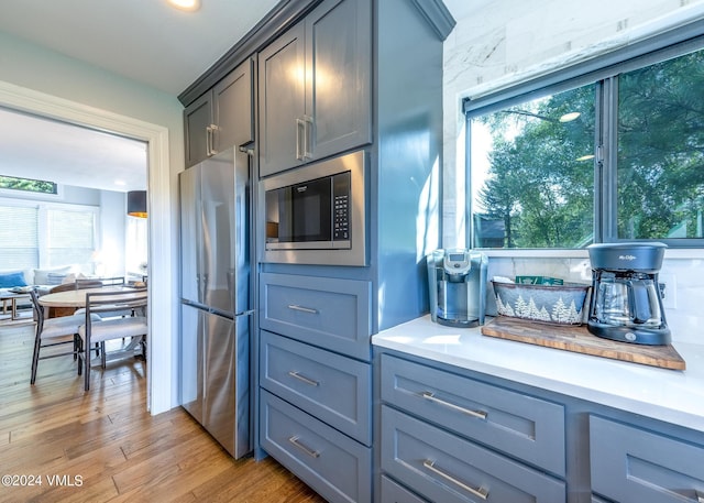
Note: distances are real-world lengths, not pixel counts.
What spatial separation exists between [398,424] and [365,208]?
0.80 m

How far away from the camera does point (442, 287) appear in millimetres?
1339

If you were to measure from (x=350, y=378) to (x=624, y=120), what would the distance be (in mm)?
1566

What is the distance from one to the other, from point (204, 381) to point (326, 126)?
5.72ft

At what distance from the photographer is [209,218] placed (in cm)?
184

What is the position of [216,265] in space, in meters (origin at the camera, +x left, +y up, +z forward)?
(0.80, -0.08, 1.79)

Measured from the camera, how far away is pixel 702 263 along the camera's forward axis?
1050mm

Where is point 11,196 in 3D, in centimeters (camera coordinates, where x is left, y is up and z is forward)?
(697, 113, 621)

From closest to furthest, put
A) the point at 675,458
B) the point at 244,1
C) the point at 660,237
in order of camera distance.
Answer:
1. the point at 675,458
2. the point at 660,237
3. the point at 244,1

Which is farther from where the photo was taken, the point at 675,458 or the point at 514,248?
the point at 514,248

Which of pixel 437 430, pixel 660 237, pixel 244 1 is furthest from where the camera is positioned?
pixel 244 1

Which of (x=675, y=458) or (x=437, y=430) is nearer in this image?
(x=675, y=458)

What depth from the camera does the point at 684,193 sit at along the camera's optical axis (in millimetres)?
1148

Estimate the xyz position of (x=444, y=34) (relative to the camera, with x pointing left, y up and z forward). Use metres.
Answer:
(-0.48, 1.13, 1.57)

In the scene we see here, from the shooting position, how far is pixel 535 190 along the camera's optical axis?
58.7 inches

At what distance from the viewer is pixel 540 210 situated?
147cm

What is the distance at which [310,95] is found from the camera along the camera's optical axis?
1.38m

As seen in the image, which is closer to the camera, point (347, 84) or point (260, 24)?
point (347, 84)

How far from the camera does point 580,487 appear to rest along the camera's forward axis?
0.75 meters

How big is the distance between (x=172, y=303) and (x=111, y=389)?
1.13 metres

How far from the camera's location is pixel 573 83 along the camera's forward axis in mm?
1361

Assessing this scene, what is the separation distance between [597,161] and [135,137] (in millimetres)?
2750

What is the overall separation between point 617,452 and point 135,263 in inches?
361
